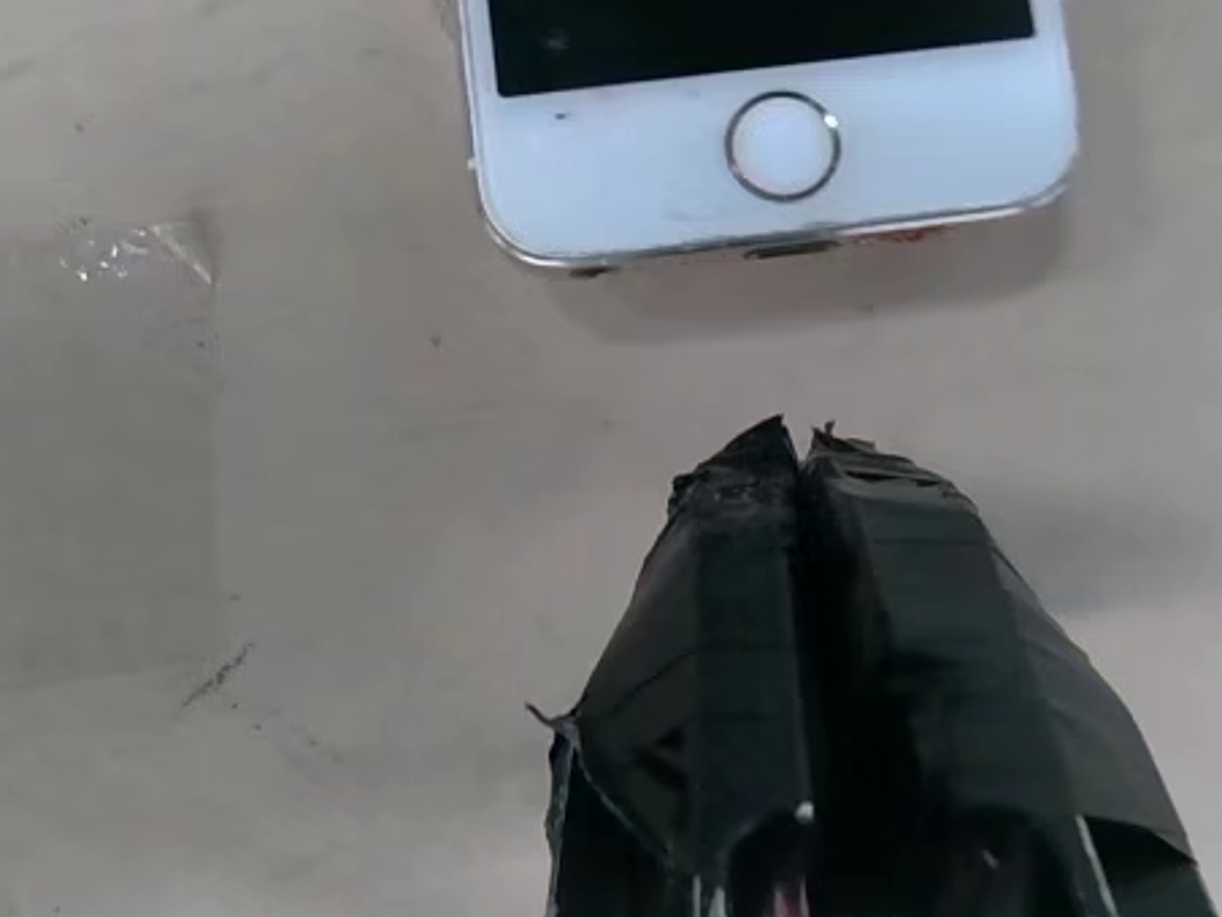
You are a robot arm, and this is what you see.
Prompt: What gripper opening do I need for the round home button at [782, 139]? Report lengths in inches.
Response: about 0.4 inches

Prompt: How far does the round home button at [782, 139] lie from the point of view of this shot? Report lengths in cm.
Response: about 10.1 centimeters

